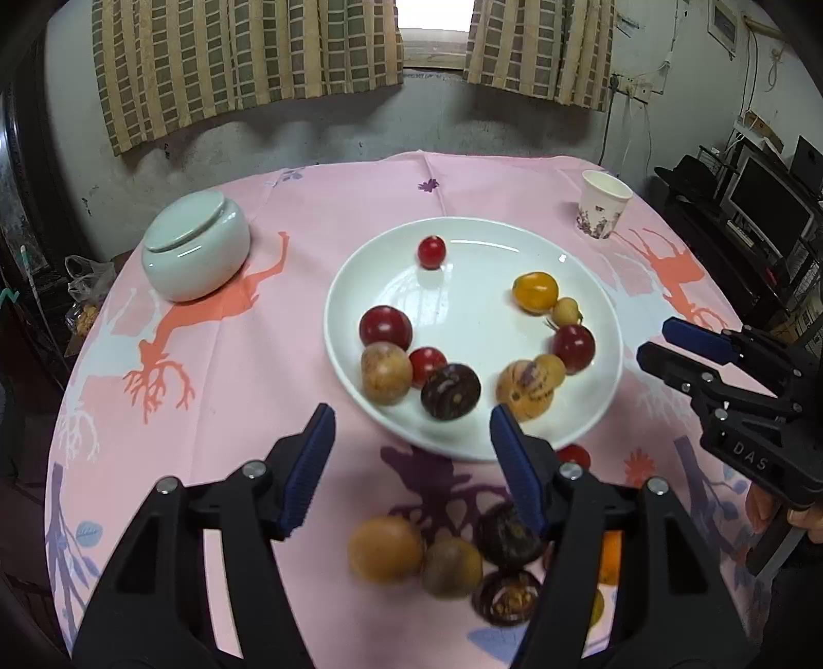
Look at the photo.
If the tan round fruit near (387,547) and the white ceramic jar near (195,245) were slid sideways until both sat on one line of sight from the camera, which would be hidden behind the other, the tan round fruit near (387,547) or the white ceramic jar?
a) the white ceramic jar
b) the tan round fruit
a
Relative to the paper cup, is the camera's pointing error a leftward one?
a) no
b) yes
b
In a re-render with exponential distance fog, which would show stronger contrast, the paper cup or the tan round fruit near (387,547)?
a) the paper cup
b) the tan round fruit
b
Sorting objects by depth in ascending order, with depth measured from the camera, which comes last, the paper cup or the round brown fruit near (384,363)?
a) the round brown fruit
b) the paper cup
b
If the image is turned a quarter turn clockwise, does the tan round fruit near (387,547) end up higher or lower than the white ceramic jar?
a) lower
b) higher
a
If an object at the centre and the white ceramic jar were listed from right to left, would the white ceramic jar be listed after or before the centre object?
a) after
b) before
a
